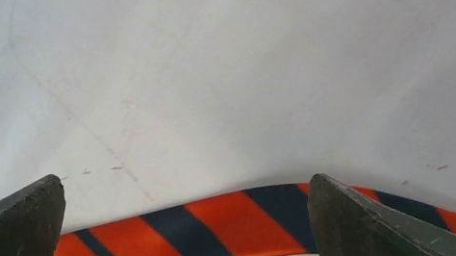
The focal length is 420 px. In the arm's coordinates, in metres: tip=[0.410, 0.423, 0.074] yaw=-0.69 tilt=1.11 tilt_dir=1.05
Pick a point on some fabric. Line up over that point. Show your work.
Fabric: pixel (245, 225)
Where the gripper would land: (225, 193)
Gap right in the picture ~ 0.011 m
Gap up in the picture ~ -0.016 m
Picture right, in the arm's axes = (cos(yaw), sin(yaw)) = (cos(-0.69), sin(-0.69)) = (0.771, -0.637)
Picture up, in the arm's axes = (-sin(yaw), cos(yaw)) = (0.637, 0.771)
Move = gap right * picture right + gap up * picture up = 0.011 * (0.771, -0.637) + (-0.016) * (0.637, 0.771) = (-0.002, -0.019) m
New position = tip + move = (0.410, 0.423) + (-0.002, -0.019) = (0.408, 0.404) m
Distance to move = sqrt((-0.002)**2 + (-0.019)**2) = 0.019 m
Lined up before moving (within 0.02 m)? 0.019 < 0.02, so yes
